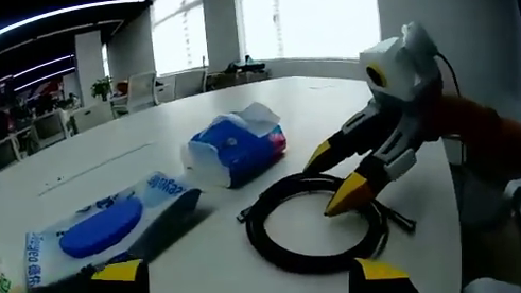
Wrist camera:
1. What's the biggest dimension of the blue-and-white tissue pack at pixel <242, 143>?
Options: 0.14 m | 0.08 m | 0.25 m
0.14 m
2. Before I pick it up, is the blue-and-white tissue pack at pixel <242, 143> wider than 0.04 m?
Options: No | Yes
Yes
